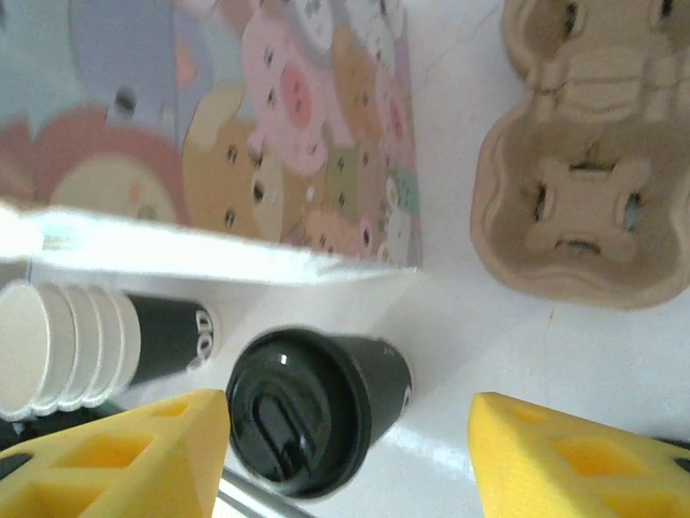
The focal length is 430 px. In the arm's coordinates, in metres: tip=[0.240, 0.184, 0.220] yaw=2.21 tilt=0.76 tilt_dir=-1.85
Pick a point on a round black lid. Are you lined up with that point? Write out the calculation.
Round black lid: at (283, 405)
Where the gripper would land if lowered straight down: (506, 343)
Gap right in the image: about -0.085 m
Gap up in the image: about -0.026 m
Image right, in the arm's axes = (cos(yaw), sin(yaw)) = (cos(2.21), sin(2.21)) = (-0.597, 0.803)
Image up, in the arm's axes = (-sin(yaw), cos(yaw)) = (-0.803, -0.597)
Move = gap right * image right + gap up * image up = -0.085 * (-0.597, 0.803) + (-0.026) * (-0.803, -0.597) = (0.072, -0.053) m
Target = tip + move = (0.240, 0.184) + (0.072, -0.053) = (0.312, 0.131) m
Length of the move = sqrt(0.072^2 + (-0.053)^2) = 0.089 m
Lined up (within 0.02 m)? 0.089 >= 0.02, so no
